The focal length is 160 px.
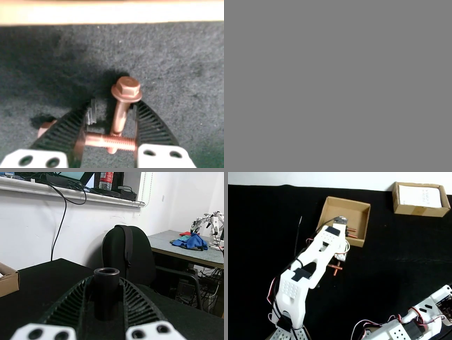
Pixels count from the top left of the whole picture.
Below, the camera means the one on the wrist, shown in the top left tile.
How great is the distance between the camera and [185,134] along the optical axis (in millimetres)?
154

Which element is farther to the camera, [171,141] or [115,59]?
[115,59]

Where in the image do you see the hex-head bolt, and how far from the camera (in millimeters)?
(125, 90), 98 millimeters

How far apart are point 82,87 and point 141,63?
0.05m

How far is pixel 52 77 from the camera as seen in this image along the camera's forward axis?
0.12 metres

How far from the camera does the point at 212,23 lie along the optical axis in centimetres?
10.1

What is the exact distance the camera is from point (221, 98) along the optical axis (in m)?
0.13

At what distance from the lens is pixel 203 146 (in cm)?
16.3

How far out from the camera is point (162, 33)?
103mm

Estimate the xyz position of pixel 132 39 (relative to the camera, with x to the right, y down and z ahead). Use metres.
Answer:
(0.016, -0.028, 0.104)

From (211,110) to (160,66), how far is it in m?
0.07

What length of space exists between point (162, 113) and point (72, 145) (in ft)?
0.29

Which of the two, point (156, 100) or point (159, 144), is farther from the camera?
point (156, 100)

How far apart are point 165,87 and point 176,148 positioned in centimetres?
5.6

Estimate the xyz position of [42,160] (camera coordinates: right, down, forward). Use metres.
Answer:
(-0.028, 0.033, 0.068)

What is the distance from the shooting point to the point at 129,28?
10.0 cm

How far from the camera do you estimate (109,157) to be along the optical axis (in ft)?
0.56

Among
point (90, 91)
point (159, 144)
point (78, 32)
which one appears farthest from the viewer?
point (90, 91)

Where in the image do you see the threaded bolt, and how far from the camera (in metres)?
(110,142), 0.113 metres
